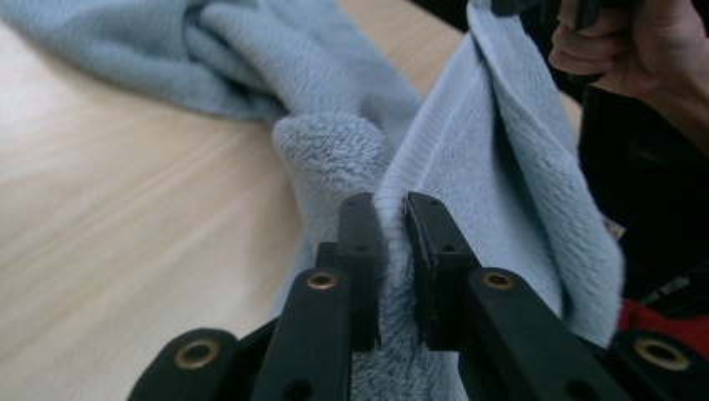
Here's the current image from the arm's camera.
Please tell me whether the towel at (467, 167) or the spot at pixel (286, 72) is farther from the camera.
The spot at pixel (286, 72)
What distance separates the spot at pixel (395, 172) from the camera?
0.124 m
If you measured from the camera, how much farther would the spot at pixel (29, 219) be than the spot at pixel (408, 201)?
0.046 m
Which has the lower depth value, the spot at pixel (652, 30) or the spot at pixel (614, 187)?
The spot at pixel (652, 30)
